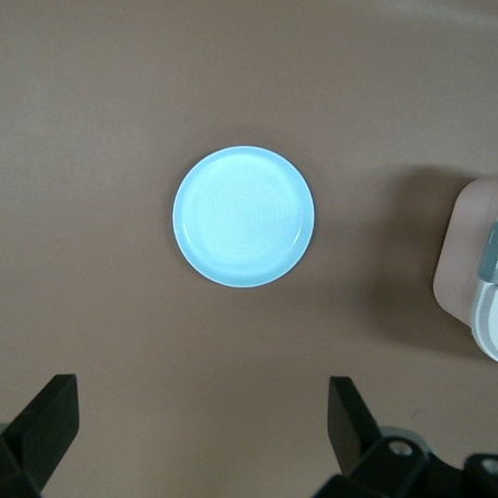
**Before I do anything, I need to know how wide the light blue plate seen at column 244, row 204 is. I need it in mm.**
186 mm

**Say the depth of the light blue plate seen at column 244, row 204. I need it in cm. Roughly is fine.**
57 cm

